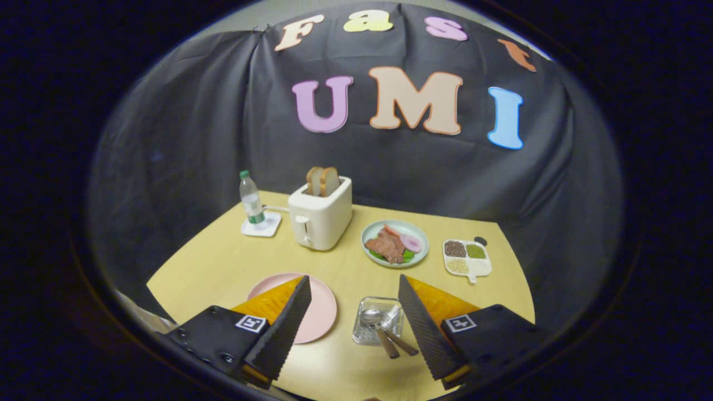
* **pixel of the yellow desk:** 223,262
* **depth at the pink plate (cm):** 33.0
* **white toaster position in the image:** 320,217
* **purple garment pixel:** purple garment not found
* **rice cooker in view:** false
